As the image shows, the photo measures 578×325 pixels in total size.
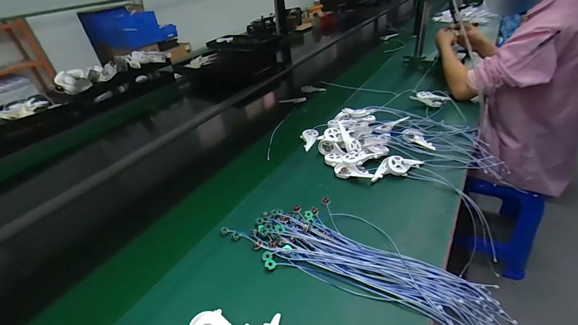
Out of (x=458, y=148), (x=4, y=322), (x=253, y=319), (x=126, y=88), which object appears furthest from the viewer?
(x=126, y=88)

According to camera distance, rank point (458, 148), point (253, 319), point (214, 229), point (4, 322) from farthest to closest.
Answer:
point (4, 322) → point (458, 148) → point (214, 229) → point (253, 319)

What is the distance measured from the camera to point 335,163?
2.182 feet

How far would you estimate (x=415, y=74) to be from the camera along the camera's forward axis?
1082mm

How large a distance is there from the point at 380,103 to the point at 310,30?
1.402 meters

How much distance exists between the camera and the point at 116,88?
1201mm

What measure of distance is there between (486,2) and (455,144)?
1.712m

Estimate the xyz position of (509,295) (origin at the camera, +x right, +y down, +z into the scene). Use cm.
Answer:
(95.5, 57.4, 123.2)

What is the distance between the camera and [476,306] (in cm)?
40.5

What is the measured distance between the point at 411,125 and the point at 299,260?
490 mm

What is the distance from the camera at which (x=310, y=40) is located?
2.138 metres

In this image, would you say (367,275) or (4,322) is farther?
(4,322)

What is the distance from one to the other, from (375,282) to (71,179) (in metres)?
1.283

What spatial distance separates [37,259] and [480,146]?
1452mm

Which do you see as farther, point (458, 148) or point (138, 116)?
point (138, 116)

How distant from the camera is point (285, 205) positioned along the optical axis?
1.921 ft

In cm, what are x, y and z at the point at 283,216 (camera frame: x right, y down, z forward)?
(-1.1, 9.8, 52.1)

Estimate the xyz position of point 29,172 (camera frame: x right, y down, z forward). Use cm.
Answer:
(-96.6, 3.6, 105.9)

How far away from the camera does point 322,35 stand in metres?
2.087

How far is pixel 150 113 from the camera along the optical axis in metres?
1.358

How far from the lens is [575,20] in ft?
2.137

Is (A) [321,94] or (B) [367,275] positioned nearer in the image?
(B) [367,275]

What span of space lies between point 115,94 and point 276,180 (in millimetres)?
945
